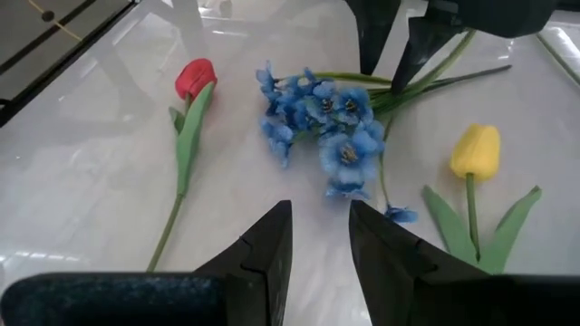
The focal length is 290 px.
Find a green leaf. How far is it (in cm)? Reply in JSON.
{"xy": [451, 227], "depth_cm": 21.0}
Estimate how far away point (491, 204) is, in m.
0.226
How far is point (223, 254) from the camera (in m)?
0.065
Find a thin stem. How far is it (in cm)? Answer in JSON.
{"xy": [161, 243], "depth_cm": 20.5}
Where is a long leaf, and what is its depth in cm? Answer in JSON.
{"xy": [188, 139], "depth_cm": 24.3}
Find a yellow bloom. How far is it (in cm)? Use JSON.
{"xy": [476, 152], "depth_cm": 22.0}
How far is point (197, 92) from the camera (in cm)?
26.4
